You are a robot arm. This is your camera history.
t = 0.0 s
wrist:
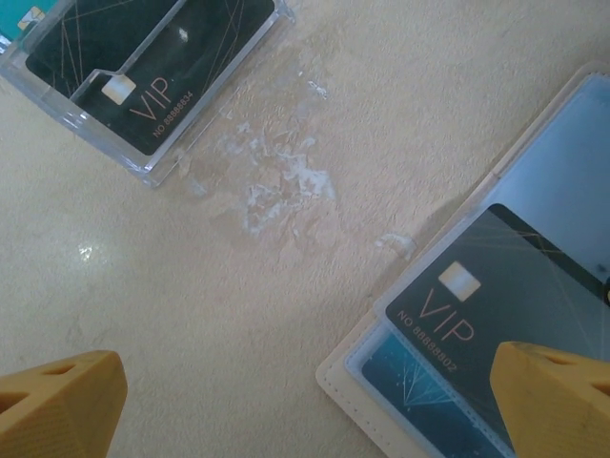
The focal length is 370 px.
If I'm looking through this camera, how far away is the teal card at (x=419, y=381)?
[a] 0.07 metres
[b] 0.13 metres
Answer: [b]
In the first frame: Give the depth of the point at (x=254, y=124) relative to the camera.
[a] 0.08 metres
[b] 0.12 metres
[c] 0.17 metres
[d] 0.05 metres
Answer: [c]
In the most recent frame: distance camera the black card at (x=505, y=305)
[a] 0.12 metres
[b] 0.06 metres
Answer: [a]
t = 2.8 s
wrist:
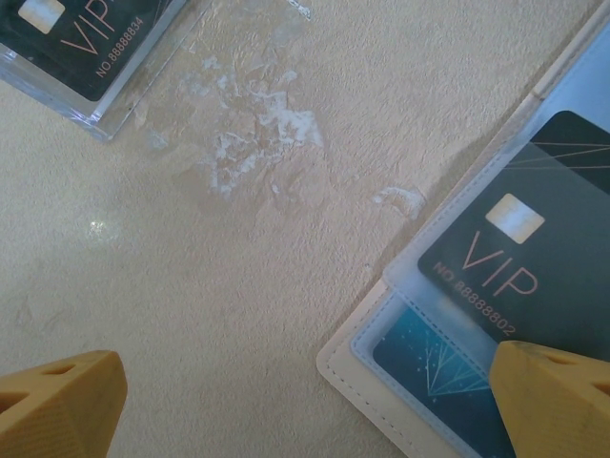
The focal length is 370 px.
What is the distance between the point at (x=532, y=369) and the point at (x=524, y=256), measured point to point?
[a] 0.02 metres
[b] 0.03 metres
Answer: [b]
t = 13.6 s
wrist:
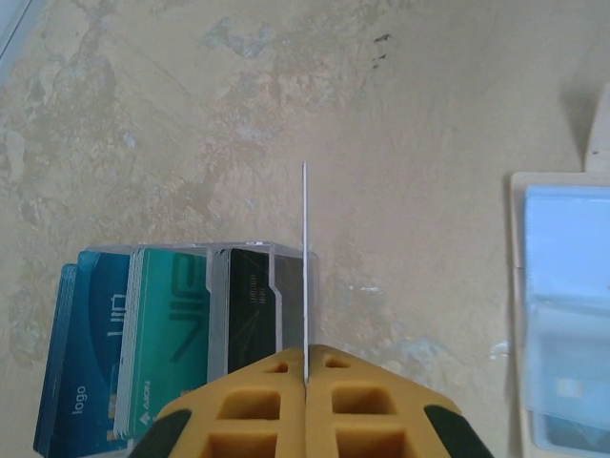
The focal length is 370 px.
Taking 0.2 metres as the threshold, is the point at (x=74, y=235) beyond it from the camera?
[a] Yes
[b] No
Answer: [a]
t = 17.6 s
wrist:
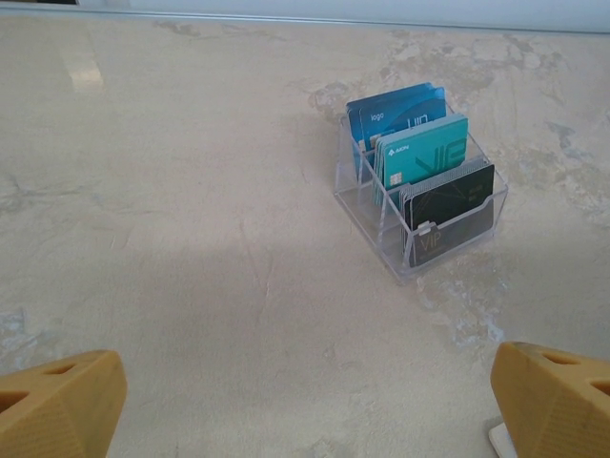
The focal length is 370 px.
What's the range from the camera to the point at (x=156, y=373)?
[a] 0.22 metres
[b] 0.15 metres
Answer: [a]
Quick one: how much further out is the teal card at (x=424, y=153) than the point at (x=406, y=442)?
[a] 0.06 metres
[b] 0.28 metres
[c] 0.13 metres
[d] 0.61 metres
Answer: [a]
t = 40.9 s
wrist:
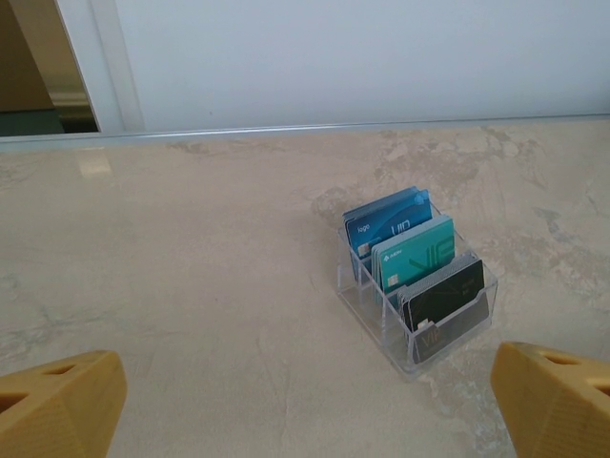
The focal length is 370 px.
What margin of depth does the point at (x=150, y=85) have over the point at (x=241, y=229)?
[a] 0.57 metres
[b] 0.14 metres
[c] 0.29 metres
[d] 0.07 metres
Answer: [b]
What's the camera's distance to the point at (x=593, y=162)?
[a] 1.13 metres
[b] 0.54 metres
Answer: [b]
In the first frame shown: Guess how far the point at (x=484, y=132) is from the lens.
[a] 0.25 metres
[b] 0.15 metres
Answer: [b]
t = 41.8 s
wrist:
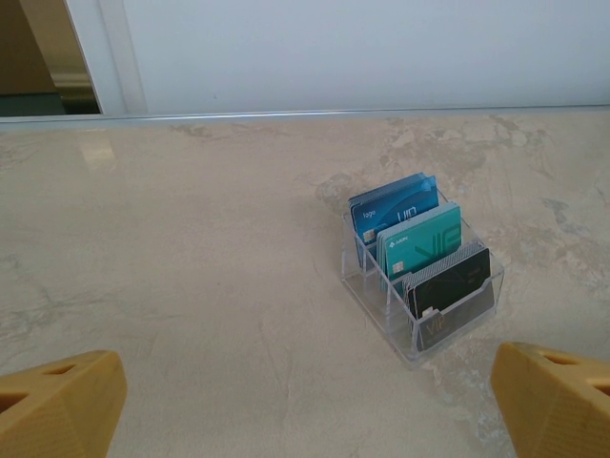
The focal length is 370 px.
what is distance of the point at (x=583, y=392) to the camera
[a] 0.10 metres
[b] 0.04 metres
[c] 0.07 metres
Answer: [c]
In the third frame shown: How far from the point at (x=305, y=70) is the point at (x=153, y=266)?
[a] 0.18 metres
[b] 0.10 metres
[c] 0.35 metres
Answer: [a]
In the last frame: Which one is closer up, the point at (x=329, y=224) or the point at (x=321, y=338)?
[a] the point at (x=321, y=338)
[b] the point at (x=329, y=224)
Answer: [a]
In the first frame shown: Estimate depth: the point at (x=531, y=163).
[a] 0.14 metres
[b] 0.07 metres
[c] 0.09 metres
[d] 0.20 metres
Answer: [a]
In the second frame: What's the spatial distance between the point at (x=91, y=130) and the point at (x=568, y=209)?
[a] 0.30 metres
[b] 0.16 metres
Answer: [b]
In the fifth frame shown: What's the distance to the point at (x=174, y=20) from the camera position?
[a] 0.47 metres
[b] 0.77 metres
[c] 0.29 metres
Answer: [a]
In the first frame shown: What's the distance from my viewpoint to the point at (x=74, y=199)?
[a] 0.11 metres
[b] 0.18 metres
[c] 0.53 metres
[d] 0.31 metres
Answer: [b]
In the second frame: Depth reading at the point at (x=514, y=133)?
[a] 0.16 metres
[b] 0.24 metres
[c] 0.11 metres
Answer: [c]
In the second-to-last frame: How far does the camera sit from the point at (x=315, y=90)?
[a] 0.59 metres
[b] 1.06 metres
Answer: [a]
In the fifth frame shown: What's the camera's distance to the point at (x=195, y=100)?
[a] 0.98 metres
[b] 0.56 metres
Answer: [b]
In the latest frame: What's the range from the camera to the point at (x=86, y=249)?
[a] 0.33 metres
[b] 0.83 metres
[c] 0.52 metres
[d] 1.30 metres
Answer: [a]
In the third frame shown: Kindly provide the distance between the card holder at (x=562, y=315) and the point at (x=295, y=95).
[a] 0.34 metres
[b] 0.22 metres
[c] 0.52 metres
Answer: [b]
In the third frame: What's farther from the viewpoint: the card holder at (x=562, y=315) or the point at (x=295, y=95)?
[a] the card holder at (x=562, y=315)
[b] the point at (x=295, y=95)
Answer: [b]
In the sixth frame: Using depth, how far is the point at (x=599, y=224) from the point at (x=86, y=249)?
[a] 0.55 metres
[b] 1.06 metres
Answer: [a]
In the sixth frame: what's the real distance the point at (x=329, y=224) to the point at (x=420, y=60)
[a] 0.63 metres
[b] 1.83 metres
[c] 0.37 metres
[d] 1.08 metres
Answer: [c]
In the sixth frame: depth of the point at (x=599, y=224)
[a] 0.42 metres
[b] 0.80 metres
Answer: [a]
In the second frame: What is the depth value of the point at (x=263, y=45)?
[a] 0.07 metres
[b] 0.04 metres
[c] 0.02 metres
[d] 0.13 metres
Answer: [d]
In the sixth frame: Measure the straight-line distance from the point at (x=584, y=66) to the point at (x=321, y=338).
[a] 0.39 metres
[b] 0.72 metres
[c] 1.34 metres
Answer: [b]
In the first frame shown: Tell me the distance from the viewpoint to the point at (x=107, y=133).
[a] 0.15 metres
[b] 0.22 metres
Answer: [a]
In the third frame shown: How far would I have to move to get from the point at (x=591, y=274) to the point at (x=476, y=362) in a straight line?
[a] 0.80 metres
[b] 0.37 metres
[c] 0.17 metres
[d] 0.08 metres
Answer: [d]
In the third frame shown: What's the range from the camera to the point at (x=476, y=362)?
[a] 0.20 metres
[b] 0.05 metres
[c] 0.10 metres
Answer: [a]
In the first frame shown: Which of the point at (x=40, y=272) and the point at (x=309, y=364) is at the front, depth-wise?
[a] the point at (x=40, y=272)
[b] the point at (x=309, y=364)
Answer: [b]
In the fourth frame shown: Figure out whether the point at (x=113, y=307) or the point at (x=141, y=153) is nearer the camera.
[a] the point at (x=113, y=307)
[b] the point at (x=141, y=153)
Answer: [a]
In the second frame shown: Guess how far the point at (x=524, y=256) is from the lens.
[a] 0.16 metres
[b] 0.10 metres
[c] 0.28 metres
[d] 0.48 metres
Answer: [b]
